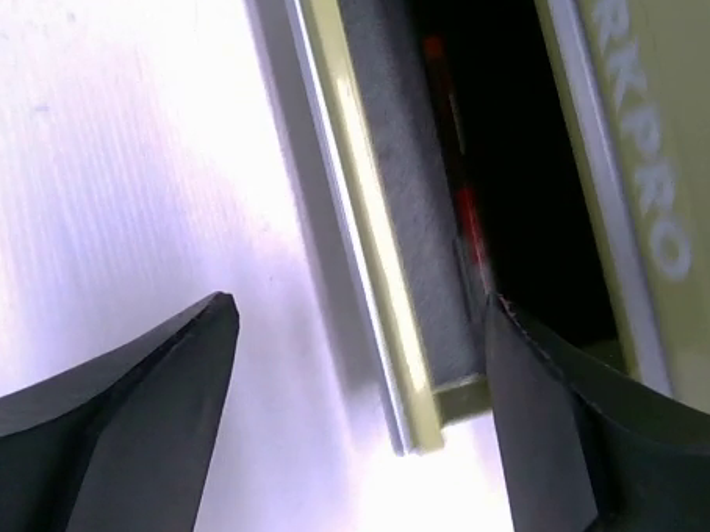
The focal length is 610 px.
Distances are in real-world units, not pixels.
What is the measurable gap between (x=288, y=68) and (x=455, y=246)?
12.6 centimetres

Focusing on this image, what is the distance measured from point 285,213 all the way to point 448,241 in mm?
84

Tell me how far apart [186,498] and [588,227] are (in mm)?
244

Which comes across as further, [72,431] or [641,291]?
[641,291]

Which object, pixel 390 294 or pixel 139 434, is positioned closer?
pixel 139 434

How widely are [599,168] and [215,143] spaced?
7.60 inches

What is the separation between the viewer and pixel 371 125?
0.984 ft

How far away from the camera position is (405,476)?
0.323 metres

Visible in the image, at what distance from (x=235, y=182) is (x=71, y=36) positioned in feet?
0.351

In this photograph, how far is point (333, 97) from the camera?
238 millimetres

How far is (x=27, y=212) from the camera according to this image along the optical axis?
0.302 meters

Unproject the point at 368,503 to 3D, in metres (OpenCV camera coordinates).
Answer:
(0.007, 0.122, 0.321)

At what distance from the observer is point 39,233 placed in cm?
30.3

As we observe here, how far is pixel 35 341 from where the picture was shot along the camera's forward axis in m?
0.304

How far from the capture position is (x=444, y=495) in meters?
0.325

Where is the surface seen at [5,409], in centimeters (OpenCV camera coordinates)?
(-4.6, 1.9, 8.3)

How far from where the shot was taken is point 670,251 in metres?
0.167

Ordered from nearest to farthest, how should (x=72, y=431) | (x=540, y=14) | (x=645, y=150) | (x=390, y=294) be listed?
(x=72, y=431) → (x=645, y=150) → (x=540, y=14) → (x=390, y=294)

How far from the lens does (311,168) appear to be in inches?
12.44

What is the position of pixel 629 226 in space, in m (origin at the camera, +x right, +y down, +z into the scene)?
(0.086, -0.012, 0.186)

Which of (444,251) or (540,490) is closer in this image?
(540,490)

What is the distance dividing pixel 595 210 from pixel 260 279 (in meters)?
0.172

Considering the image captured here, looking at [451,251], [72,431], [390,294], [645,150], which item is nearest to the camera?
[72,431]
